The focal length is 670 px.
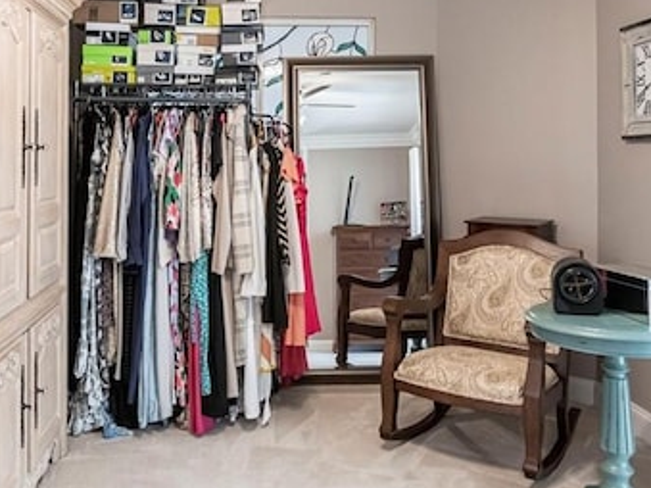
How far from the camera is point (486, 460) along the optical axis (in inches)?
122

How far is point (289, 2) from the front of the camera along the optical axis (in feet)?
12.5

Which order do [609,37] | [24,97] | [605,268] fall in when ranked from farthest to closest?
[609,37]
[605,268]
[24,97]

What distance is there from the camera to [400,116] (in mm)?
3922

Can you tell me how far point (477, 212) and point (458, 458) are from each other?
1.43 metres

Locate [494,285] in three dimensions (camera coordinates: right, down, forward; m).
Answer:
(0.80, 0.19, 3.33)

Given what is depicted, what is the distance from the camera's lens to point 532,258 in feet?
10.8

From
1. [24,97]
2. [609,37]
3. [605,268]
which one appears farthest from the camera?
[609,37]

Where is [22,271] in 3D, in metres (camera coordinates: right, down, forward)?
(-1.10, 0.10, 2.38)

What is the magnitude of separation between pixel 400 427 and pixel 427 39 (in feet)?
7.14

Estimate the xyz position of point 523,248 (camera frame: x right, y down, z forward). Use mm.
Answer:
(939, 13, 3341)

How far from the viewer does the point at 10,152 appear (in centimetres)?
221

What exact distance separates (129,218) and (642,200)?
7.85 feet

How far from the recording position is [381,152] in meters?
3.89

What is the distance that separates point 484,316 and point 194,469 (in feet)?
4.93

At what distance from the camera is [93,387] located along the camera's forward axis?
3.24 meters

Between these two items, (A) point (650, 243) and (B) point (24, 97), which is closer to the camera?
(B) point (24, 97)

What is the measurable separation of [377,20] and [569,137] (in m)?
1.26

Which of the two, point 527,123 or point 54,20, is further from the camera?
point 527,123

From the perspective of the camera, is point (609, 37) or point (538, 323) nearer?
point (538, 323)

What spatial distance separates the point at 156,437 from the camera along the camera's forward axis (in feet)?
10.7

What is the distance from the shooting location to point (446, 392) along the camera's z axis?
298cm

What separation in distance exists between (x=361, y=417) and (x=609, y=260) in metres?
1.49
